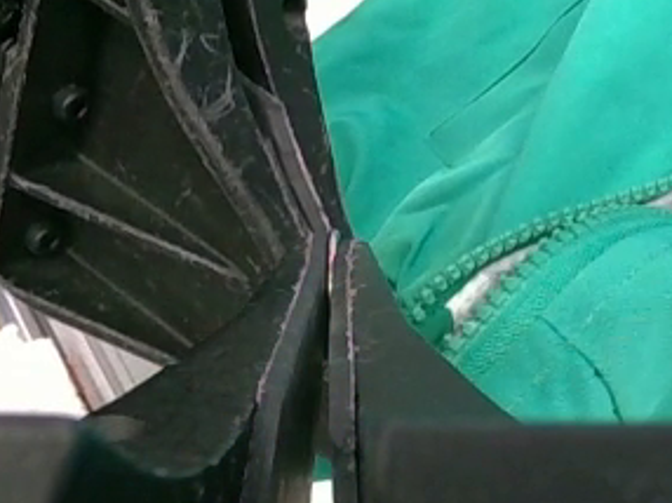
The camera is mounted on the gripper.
Pick the nearer of the spot at pixel column 628, row 341 and the spot at pixel column 250, row 381. Answer: spot at pixel column 250, row 381
Pick the nearer of the spot at pixel column 243, row 428 and the spot at pixel column 438, row 146. Answer: spot at pixel column 243, row 428
Pick the nearer of the spot at pixel column 630, row 121 and the spot at pixel column 109, row 208. Answer: spot at pixel column 109, row 208
